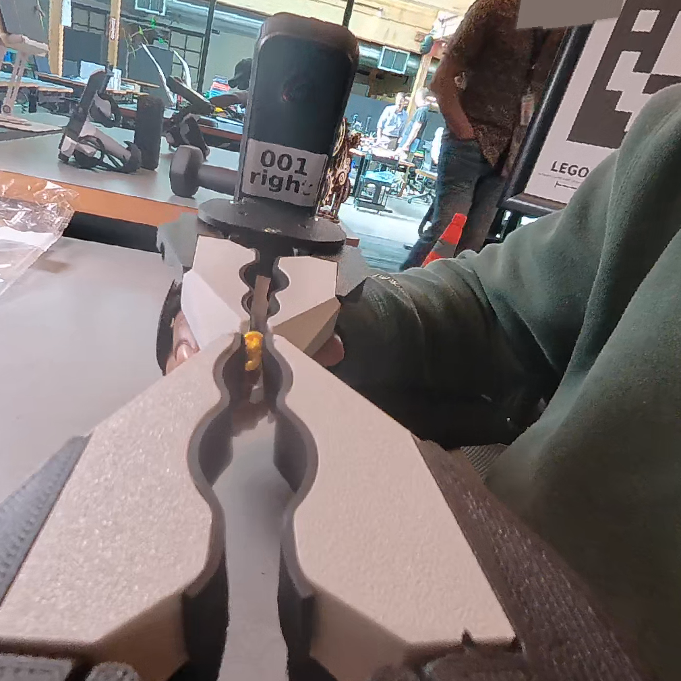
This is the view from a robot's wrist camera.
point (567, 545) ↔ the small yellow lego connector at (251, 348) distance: 22.3 centimeters
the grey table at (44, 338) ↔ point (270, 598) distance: 28.6 centimeters
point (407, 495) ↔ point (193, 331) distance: 11.9 centimeters
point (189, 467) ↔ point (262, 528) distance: 20.5 centimeters
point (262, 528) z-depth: 27.3 centimeters
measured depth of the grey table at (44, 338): 39.7 centimeters
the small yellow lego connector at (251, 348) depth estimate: 12.9 centimeters
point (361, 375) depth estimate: 39.1 centimeters
